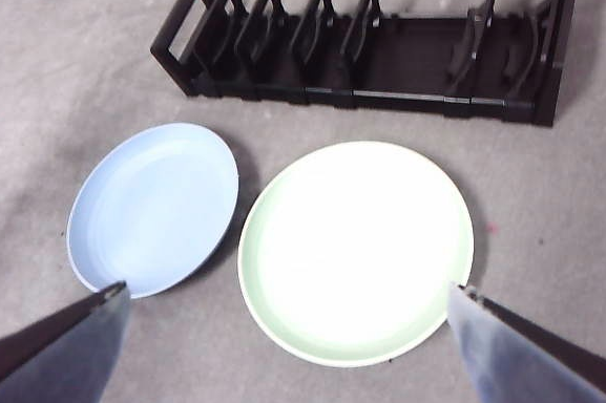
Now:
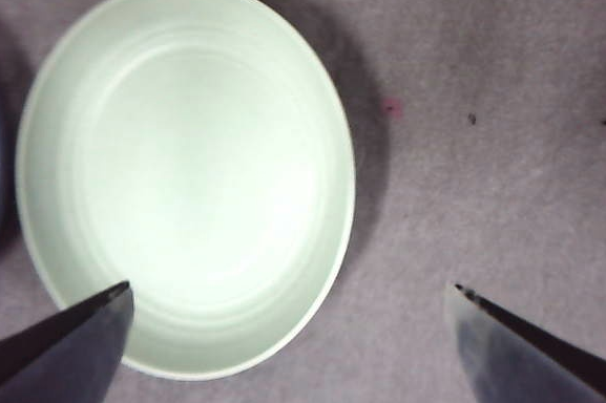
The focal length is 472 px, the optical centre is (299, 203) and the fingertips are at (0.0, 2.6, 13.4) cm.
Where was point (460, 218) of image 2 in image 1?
[531, 296]
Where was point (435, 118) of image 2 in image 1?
[518, 238]
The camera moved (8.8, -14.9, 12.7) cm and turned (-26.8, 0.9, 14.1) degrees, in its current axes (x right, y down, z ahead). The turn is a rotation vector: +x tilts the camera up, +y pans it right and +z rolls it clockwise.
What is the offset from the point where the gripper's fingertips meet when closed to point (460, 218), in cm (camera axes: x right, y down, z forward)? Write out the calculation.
In image 1: (531, 296)
Lens distortion: small
Without the rotation = (531, 296) rotated by (26.8, -0.9, -14.1) degrees = (521, 11)
Parallax in y = 11 − 218 = -207 px
Pixels from centre = 11 − 203 = -192 px
Depth = (focal length × move down − pixels from centre × move ahead) ÷ parallax = (472 × (-14.9) − (-192) × 12.7) ÷ (-207) = (-7032.8 − (-2438.4)) ÷ (-207) = -4594.4 ÷ (-207) = 22.2 cm
Right of the camera = (x − centre x) × depth ÷ focal length = (460 − 299) × 22.2 ÷ 472 = 7.6 cm
Down from the camera = (y − centre y) × depth ÷ focal length = (218 − 203) × 22.2 ÷ 472 = 0.7 cm
Offset = (right, down, depth) − fingertips = (7.6, 0.7, 22.2) − (0.0, 2.6, 13.4) = (7.6, -1.9, 8.8) cm
Between the fingers? no
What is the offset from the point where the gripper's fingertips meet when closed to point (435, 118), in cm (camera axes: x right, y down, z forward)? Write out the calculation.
In image 1: (518, 238)
Lens distortion: small
Without the rotation = (518, 238) rotated by (26.8, -0.9, -14.1) degrees = (505, -52)
Parallax in y = -52 − 118 = -170 px
Pixels from centre = -52 − 203 = -255 px
Depth = (focal length × move down − pixels from centre × move ahead) ÷ parallax = (472 × (-14.9) − (-255) × 12.7) ÷ (-170) = (-7032.8 − (-3238.5)) ÷ (-170) = -3794.3 ÷ (-170) = 22.3 cm
Right of the camera = (x − centre x) × depth ÷ focal length = (435 − 299) × 22.3 ÷ 472 = 6.4 cm
Down from the camera = (y − centre y) × depth ÷ focal length = (118 − 203) × 22.3 ÷ 472 = -4.0 cm
Offset = (right, down, depth) − fingertips = (6.4, -4.0, 22.3) − (0.0, 2.6, 13.4) = (6.4, -6.6, 8.9) cm
Between the fingers? no
